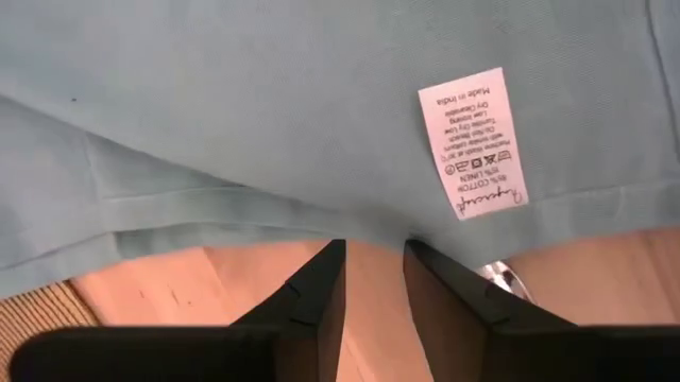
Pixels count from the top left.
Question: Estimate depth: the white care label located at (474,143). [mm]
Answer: Roughly 101 mm.

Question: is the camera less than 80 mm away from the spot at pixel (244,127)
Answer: No.

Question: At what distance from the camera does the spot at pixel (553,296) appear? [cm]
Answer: Roughly 11.5 cm.

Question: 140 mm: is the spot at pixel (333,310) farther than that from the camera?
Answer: No.

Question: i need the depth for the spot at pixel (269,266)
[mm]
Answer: Roughly 137 mm.

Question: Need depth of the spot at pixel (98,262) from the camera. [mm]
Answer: Roughly 159 mm.

